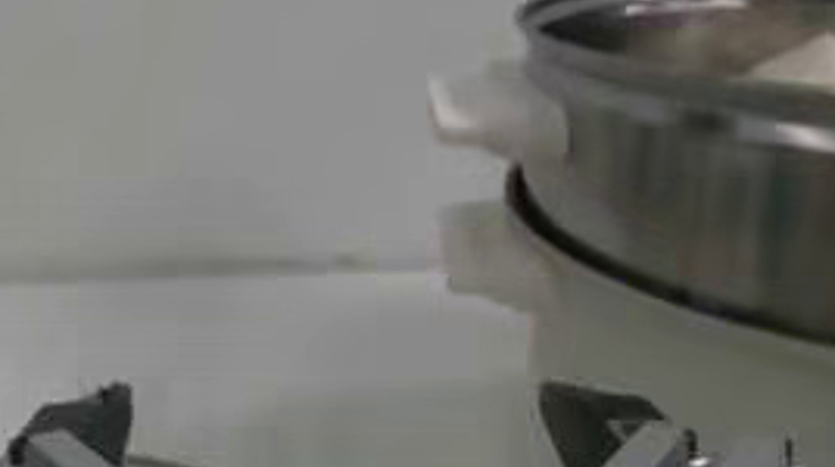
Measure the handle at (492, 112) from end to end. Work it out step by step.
Actual size ≈ 4.7 cm
Edges: (431, 112), (562, 112)
Apparent size = 562 − 431 = 131 px
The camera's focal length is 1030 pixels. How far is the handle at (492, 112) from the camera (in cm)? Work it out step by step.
Depth = focal length × actual size / apparent size = 1030 × 4.7 / 131 = 37.0 cm
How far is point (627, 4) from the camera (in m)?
0.474
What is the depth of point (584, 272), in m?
0.349
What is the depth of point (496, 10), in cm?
67.7
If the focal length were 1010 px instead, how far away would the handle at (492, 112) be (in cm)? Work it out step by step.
Depth = focal length × actual size / apparent size = 1010 × 4.7 / 131 = 36.2 cm
